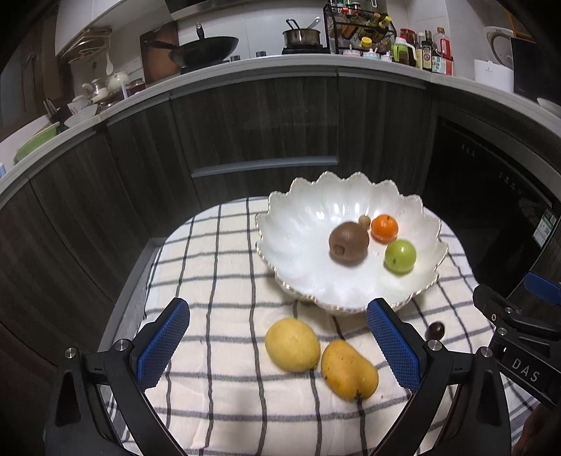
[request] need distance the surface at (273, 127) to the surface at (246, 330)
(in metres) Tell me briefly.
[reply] Roughly 0.670 meters.
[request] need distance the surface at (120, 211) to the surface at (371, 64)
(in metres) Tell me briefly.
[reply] Roughly 1.189 meters.
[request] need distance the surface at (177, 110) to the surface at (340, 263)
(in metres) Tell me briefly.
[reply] Roughly 0.755 meters.
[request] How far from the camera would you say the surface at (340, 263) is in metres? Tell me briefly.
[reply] 0.317 meters or so.
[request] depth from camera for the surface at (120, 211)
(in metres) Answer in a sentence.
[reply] It's 0.812 meters away.
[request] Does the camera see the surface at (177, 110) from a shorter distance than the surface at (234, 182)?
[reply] yes
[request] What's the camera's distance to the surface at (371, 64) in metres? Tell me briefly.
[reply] 0.485 meters, roughly.
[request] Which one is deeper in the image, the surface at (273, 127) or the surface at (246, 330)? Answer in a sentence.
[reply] The surface at (273, 127) is the farther one.
